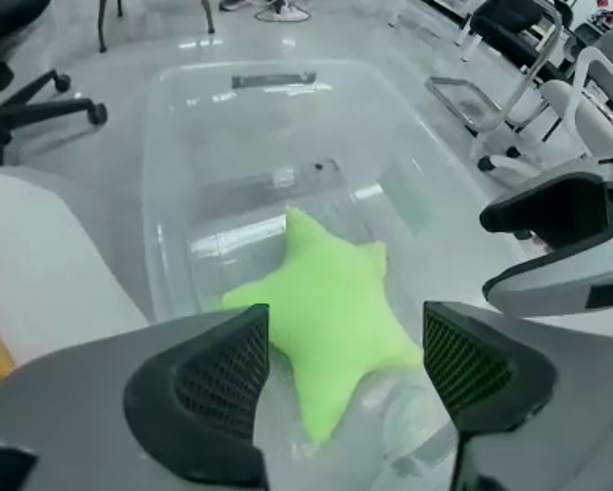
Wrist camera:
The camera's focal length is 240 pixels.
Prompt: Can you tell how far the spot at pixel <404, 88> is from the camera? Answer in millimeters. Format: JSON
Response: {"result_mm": 939}

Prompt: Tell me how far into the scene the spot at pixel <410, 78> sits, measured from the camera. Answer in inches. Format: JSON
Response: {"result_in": 39.4}

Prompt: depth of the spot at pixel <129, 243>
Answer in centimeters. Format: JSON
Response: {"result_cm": 50.1}

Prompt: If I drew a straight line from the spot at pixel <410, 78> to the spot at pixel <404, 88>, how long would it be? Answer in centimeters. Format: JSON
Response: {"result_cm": 16.1}

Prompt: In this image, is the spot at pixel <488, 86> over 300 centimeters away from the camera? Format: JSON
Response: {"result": false}

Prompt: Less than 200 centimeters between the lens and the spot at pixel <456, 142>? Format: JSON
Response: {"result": true}

